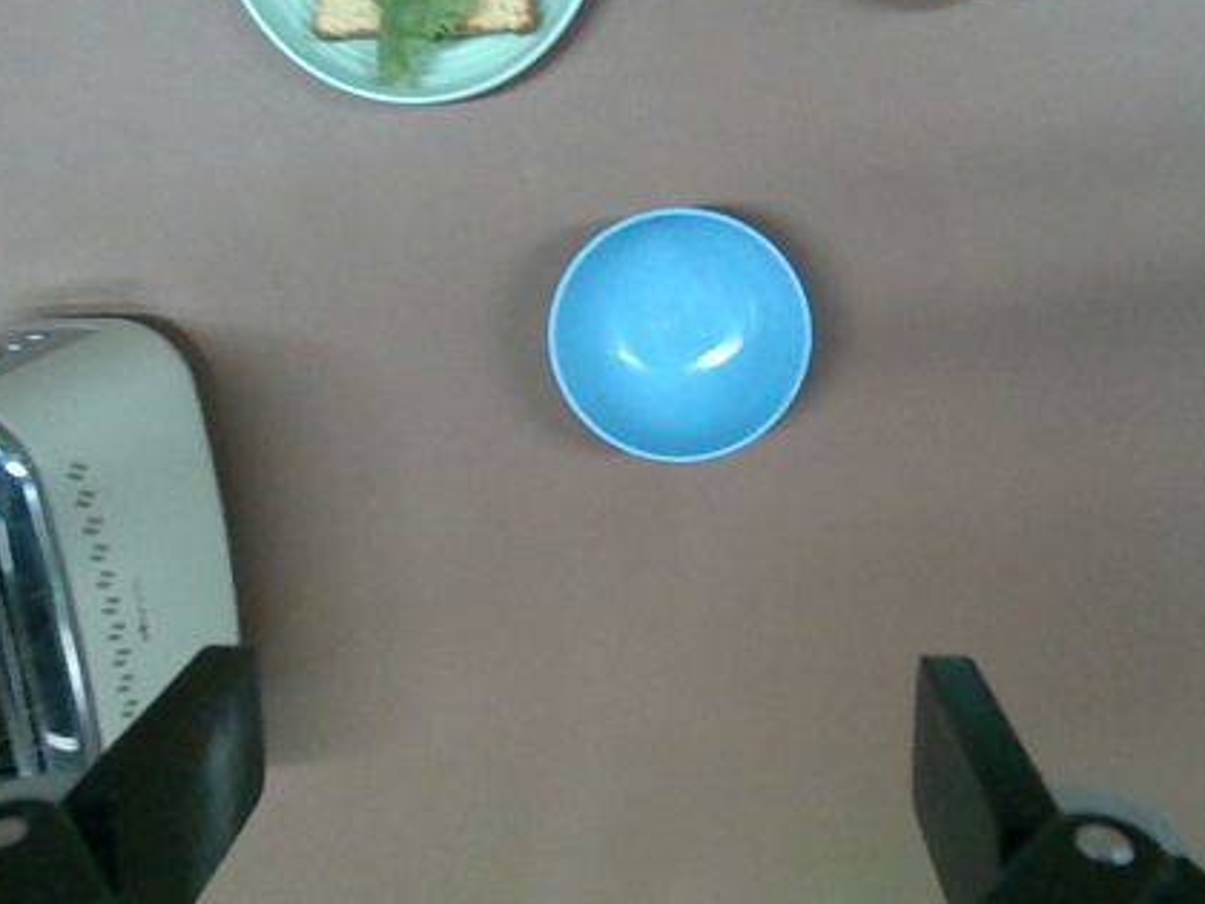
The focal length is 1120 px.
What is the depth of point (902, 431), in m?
0.64
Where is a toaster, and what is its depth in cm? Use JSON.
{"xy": [15, 483], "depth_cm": 47.2}
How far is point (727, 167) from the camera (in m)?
0.61
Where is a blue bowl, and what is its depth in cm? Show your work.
Pixel: (681, 314)
Edges: (549, 334), (810, 334)
Span in pixels = 810 − 549 = 261 px
Actual span ≈ 14.0 cm
Depth = focal length × actual span / span in pixels = 1120 × 14.0 / 261 = 60.1 cm
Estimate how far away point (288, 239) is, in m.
0.63
